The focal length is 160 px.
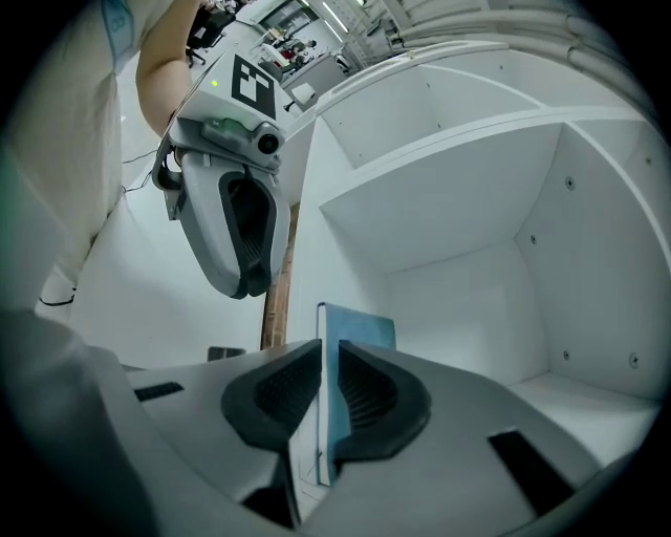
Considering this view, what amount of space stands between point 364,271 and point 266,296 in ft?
1.677

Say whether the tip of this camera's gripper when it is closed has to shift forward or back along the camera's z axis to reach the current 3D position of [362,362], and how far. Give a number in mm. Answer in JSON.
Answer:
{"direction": "back", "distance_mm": 27}

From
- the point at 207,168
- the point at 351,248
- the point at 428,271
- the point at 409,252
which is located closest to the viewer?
the point at 207,168

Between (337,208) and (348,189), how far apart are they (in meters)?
0.026

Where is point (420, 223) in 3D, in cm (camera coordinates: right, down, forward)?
(11.5, -5.3, 18.7)

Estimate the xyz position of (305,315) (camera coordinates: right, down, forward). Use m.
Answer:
(-0.023, 0.042, 0.129)

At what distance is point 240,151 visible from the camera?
0.097 m

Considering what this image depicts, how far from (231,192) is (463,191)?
0.228 meters

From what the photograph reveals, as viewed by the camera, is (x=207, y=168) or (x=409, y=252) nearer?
(x=207, y=168)

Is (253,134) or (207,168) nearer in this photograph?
(207,168)

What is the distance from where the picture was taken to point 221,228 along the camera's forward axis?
0.081 metres

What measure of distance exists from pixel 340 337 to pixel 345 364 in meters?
0.037

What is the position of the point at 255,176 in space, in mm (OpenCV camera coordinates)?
(-65, -75, 116)

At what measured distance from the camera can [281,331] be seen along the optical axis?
0.565 meters

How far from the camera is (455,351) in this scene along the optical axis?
8.52 inches

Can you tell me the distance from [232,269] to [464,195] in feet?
0.751

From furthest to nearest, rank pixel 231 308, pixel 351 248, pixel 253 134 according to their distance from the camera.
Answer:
pixel 231 308 > pixel 351 248 > pixel 253 134

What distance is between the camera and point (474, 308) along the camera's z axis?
0.222 m

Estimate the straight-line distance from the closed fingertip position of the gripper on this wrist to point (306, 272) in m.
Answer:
0.059

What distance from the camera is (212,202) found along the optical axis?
78mm

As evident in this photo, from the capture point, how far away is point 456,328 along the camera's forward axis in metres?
0.230

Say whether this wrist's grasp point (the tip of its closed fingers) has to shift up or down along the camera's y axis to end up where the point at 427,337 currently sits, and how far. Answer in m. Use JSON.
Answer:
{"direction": "down", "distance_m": 0.083}

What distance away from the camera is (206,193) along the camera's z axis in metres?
0.075

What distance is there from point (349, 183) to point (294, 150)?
0.449 m

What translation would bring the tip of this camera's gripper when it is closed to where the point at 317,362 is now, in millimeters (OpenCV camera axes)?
(-4, 16, -5)

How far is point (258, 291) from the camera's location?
10.1cm

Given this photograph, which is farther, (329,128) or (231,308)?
(231,308)
